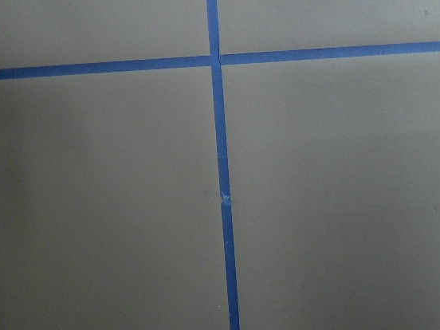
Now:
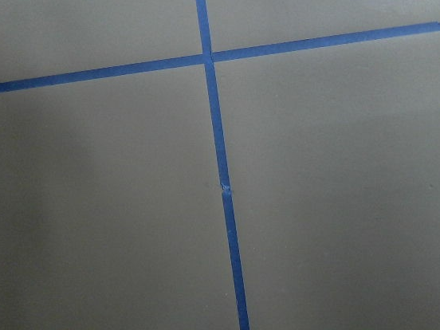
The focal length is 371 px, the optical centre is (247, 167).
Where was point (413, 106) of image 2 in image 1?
[423, 126]
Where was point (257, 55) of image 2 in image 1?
[267, 61]
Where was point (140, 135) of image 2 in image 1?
[139, 136]
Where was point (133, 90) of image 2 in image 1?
[134, 88]
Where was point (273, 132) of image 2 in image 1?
[278, 143]
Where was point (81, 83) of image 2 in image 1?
[78, 77]
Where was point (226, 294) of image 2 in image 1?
[219, 306]
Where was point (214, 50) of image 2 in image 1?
[222, 52]
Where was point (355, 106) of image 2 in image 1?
[364, 122]
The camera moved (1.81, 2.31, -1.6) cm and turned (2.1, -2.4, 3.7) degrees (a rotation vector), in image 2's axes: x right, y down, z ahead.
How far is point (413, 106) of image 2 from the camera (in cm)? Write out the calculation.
Match in image 1: (423, 126)
Lens distortion: small
Corrected for the turn = (423, 126) rotated by (-2.1, 2.4, -3.7) degrees = (439, 127)
Shift in x = 439 - 413 = 26 px
Pixels from centre = 439 - 247 = 192 px
Depth = (focal length * move right - pixels from centre * move ahead) / shift = (371 * 1.81 - 192 * (-1.6)) / 26 = (671.51 - (-307.2)) / 26 = 978.71 / 26 = 37.6 cm
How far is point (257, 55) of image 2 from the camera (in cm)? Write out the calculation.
Match in image 1: (267, 61)
Lens distortion: small
Corrected for the turn = (267, 61) rotated by (-2.1, 2.4, -3.7) degrees = (276, 74)
Shift in x = 276 - 257 = 19 px
Pixels from centre = 276 - 247 = 29 px
Depth = (focal length * move right - pixels from centre * move ahead) / shift = (371 * 1.81 - 29 * (-1.6)) / 19 = (671.51 - (-46.4)) / 19 = 717.91 / 19 = 37.8 cm
